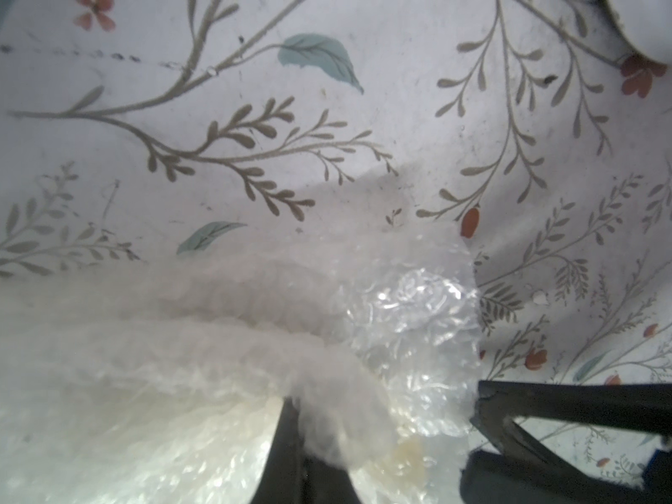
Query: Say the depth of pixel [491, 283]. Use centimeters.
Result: Roughly 13.4 centimeters.
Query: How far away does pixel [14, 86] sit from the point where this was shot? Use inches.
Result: Roughly 2.5 inches from the viewpoint.
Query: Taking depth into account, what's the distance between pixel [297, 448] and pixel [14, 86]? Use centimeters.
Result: Close to 11.2 centimeters.
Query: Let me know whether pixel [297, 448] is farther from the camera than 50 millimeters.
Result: yes
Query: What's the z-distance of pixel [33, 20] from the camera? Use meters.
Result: I'd say 0.062 meters.
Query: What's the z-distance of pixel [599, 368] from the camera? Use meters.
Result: 0.168 meters.
